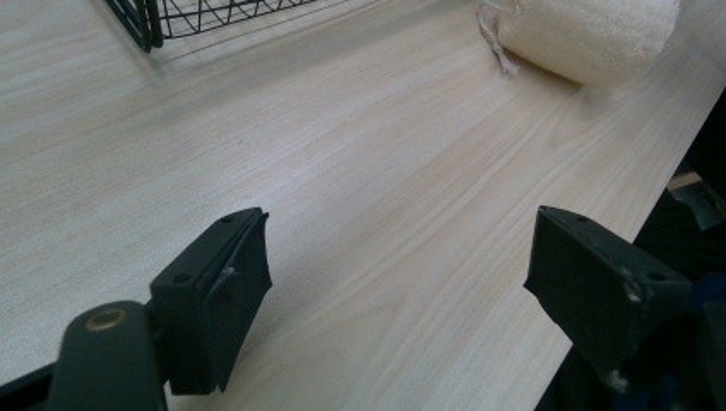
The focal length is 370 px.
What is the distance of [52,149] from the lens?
0.414 ft

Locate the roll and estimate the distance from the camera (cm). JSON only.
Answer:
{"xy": [583, 33], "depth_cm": 20.3}

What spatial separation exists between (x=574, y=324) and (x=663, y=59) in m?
0.35

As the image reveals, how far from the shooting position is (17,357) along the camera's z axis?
10.4cm

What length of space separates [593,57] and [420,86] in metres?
0.10

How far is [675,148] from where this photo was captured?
268mm

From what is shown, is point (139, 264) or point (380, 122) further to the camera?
point (380, 122)

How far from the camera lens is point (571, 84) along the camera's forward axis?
9.83 inches

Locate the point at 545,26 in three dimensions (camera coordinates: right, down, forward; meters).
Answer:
(0.103, -0.101, 0.208)

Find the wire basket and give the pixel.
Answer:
(185, 16)

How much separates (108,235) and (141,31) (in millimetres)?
80

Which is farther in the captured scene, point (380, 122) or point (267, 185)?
point (380, 122)

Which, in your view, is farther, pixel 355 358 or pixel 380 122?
pixel 380 122

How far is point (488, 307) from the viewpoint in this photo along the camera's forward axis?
163mm

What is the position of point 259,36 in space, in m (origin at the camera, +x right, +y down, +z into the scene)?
(-0.049, -0.079, 0.174)

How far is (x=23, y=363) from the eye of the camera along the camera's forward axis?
0.10 meters

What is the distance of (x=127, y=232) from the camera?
0.12m

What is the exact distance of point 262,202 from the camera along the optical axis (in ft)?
0.48

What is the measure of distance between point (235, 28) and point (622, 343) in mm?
184
